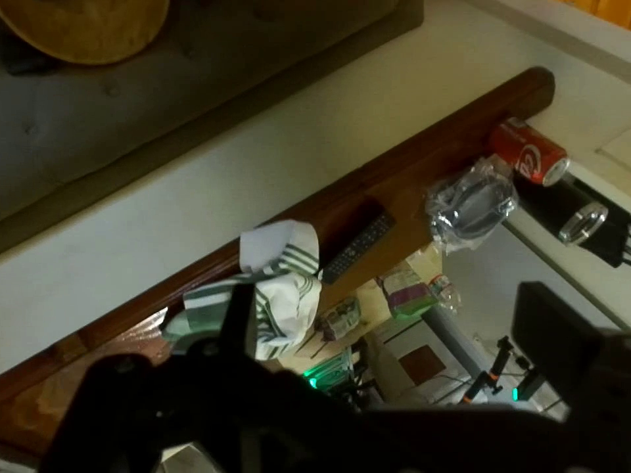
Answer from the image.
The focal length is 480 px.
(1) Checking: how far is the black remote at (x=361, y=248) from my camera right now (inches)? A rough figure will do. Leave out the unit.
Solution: 32
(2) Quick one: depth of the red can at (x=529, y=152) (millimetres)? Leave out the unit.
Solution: 756
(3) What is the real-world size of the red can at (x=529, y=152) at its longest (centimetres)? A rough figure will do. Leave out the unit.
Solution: 13
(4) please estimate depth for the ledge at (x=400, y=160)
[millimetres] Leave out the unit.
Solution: 765
